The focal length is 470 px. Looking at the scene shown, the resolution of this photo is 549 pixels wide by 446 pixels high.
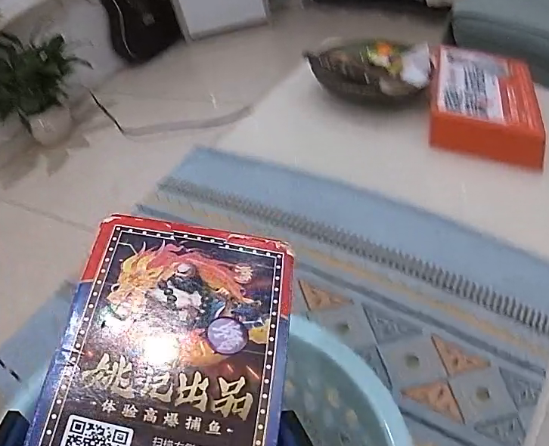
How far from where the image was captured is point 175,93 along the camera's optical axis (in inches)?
77.45

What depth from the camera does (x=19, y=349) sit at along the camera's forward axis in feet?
1.983

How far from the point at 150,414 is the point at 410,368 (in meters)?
0.485

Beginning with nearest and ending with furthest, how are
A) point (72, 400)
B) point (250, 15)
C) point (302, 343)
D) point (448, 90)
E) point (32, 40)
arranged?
point (72, 400) → point (302, 343) → point (448, 90) → point (32, 40) → point (250, 15)

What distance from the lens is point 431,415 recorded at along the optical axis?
48.0 centimetres

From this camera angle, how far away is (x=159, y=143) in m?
1.689

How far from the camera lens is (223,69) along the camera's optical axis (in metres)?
2.071

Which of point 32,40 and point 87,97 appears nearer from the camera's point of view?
point 32,40

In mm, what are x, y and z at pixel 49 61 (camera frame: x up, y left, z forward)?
(677, 835, 1619)

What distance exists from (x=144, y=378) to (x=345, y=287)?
53.5 cm

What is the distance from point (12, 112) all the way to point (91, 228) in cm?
71.5

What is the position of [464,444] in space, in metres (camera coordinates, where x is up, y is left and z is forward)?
(-0.228, -0.227, 0.450)

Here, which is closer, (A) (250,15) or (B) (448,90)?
(B) (448,90)

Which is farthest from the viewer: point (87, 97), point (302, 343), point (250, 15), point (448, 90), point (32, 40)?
point (250, 15)

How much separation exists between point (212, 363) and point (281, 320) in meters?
0.024

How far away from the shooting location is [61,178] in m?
1.636

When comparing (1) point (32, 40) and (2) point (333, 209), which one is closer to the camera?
(2) point (333, 209)

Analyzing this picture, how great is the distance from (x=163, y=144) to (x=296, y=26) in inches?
44.90

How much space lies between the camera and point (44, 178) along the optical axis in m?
1.654

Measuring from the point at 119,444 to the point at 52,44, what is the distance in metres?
1.955

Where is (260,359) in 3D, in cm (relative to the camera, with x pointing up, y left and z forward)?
(-3.4, 0.3, 11.5)

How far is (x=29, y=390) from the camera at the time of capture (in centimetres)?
26.6

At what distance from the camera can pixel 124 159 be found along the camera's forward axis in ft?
5.422
